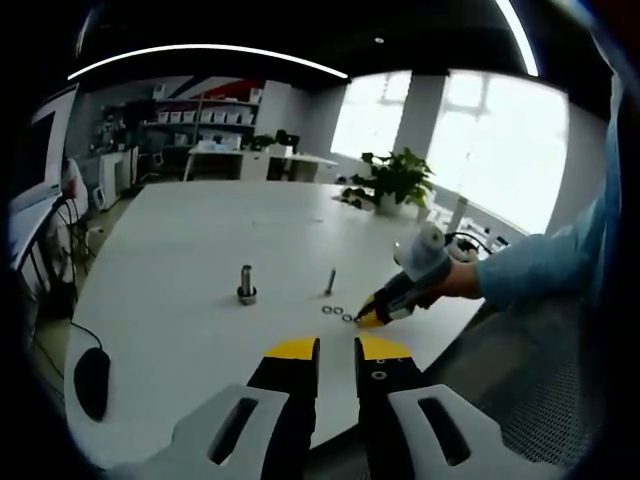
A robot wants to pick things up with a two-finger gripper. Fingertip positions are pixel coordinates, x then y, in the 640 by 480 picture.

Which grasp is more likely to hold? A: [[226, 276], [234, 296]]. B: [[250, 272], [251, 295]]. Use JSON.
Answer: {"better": "B", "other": "misses"}

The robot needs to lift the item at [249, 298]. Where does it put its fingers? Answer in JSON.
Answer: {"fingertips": [[230, 281], [263, 285]]}

